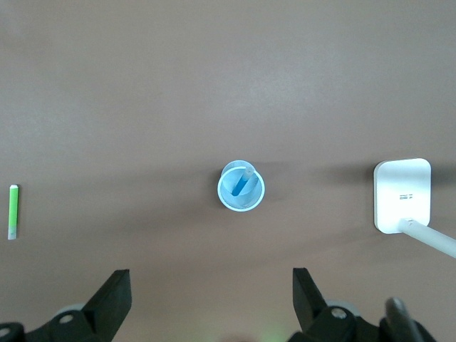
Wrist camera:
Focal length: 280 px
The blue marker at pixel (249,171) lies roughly 38.6 centimetres from the fingertips.
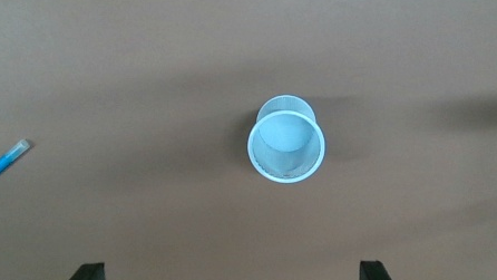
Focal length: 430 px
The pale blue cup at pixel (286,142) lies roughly 43.5 centimetres from the fingertips.
